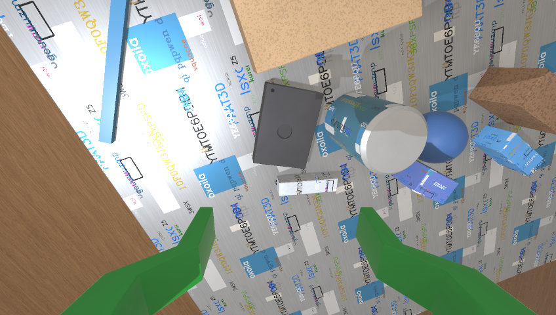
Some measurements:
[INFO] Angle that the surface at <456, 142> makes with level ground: 8 deg
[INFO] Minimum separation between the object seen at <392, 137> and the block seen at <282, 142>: 0.017 metres
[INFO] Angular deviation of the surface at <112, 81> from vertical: 90 deg
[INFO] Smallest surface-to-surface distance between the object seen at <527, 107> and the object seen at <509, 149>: 0.019 metres
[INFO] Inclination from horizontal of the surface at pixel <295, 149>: 0 deg
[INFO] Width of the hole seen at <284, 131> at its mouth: 0.020 metres
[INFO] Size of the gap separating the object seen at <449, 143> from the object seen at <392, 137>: 0.043 metres
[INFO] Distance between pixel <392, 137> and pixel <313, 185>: 0.138 metres
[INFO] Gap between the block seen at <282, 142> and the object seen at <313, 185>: 0.018 metres
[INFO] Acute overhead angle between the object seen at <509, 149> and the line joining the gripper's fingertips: 30 deg
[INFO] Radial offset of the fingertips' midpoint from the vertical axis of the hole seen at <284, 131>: 0.039 metres
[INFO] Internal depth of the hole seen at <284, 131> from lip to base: 0.004 metres
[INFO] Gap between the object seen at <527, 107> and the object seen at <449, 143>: 0.051 metres
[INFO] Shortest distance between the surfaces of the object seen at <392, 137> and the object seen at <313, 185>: 0.047 metres
